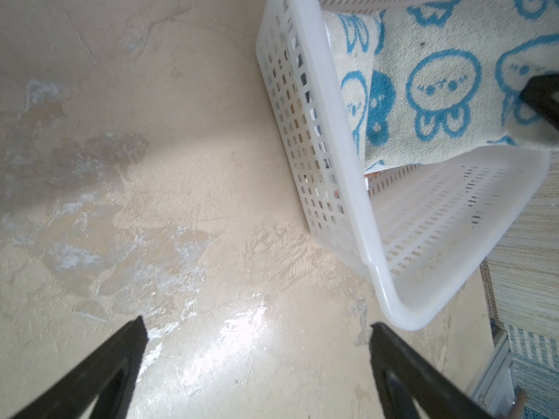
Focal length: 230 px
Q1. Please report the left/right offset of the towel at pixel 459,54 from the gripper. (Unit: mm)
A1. 168 mm to the right.

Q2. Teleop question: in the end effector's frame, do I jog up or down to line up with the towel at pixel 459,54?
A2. Up.

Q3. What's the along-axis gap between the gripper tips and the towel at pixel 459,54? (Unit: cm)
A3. 15.8 cm.

